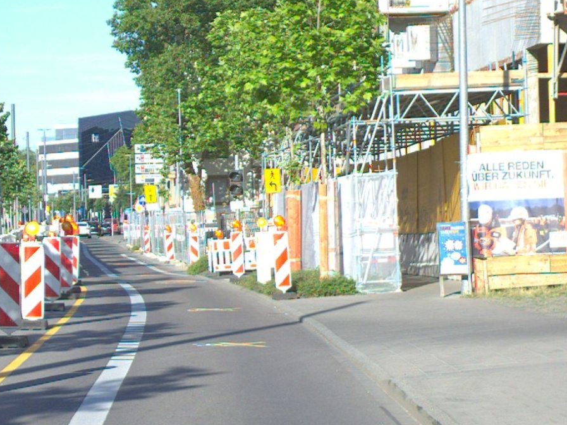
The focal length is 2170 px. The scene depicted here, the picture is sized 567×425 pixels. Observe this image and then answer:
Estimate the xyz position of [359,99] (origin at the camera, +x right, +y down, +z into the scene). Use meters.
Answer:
(1.73, -2.57, 49.54)

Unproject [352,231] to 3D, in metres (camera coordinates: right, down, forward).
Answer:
(1.36, 0.37, 42.83)

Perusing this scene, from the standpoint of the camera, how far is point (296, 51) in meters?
42.7

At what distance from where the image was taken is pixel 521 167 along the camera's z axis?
3624 centimetres

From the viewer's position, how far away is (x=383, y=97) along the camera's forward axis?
139 ft

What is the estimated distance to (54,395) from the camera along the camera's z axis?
1913cm

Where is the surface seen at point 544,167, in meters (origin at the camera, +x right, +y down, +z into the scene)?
(4.35, -0.76, 36.23)

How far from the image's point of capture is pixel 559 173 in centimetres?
3620

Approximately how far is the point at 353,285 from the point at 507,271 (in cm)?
528

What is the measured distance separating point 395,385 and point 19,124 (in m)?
50.4

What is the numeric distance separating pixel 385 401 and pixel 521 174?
719 inches

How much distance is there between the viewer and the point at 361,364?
920 inches

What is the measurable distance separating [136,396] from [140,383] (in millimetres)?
1765

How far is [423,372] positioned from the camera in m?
20.8

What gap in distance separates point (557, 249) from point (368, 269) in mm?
6725

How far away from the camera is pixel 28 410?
17664 mm

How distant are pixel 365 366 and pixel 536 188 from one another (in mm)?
13963

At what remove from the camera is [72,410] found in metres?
17.6
